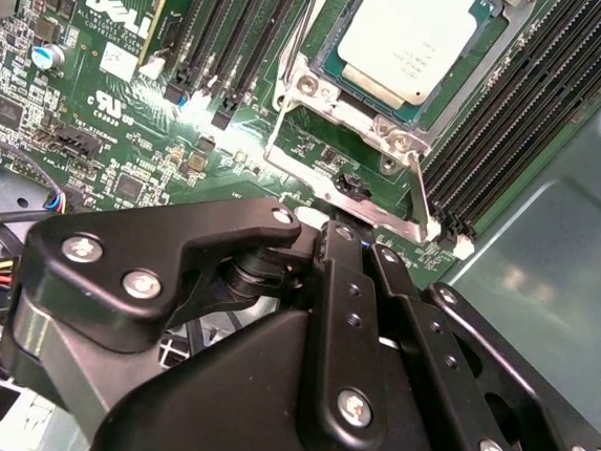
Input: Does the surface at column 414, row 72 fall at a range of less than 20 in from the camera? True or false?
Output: True
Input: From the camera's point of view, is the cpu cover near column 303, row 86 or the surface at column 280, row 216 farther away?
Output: The cpu cover near column 303, row 86 is further.
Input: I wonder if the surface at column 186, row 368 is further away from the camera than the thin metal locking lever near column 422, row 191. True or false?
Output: False
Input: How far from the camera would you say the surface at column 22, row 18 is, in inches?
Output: The depth is 6.5 in.
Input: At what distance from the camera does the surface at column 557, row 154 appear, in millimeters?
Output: 187 mm.
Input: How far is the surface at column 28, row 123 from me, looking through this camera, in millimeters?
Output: About 188 mm.
